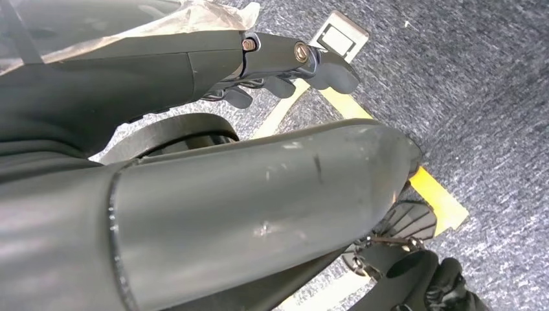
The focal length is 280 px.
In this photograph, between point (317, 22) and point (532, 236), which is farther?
point (317, 22)

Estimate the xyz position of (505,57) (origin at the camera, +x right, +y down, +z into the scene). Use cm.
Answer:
(41.4, -18.0, 49.6)

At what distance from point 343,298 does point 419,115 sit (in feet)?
1.520

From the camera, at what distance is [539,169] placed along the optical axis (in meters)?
0.481

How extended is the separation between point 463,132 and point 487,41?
16.8cm

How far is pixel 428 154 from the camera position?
0.564 metres

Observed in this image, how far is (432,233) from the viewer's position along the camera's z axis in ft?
1.831

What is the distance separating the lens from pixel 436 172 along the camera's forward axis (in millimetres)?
559

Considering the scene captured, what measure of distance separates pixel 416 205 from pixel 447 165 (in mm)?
98

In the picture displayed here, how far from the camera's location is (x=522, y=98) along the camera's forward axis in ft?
1.599

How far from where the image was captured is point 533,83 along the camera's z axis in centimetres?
47.9

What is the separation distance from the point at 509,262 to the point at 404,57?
0.435 metres

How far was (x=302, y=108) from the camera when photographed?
2.301 feet

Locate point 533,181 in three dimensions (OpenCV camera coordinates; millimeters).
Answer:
(453, 41, 485)

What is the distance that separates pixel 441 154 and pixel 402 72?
18.5 cm

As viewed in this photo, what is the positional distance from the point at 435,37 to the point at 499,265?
0.449m

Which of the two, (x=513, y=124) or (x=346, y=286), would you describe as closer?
(x=513, y=124)

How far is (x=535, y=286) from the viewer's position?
491mm

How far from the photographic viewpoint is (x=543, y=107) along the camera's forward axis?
47.5cm

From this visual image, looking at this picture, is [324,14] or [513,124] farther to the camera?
[324,14]

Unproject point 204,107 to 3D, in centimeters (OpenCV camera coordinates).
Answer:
(-21.5, -15.5, 85.8)
